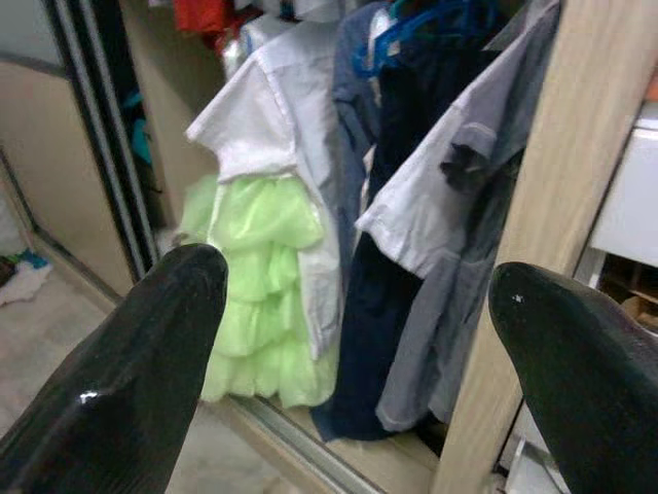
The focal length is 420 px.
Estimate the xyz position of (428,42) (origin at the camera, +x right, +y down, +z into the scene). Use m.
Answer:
(0.098, -0.210, 0.431)

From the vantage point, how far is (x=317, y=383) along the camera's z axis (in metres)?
0.680

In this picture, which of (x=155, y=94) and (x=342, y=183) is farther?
(x=155, y=94)

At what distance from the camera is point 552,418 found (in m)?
0.079

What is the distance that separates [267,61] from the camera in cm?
55.4

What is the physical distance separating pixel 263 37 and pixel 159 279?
0.554m

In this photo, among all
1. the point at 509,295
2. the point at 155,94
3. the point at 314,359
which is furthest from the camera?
the point at 155,94

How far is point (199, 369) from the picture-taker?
87mm

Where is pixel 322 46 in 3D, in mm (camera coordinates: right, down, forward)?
(-14, -263, 550)

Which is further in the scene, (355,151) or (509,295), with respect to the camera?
(355,151)

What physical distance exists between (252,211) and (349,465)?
513 mm

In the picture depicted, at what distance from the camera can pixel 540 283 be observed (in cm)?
8.3

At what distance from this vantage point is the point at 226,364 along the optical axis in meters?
0.664

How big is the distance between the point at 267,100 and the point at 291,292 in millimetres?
277

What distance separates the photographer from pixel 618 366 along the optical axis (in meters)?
0.062

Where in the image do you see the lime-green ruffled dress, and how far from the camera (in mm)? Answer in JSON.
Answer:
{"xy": [257, 297], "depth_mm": 626}

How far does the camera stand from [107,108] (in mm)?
751

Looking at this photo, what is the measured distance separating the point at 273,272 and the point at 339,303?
0.111 m
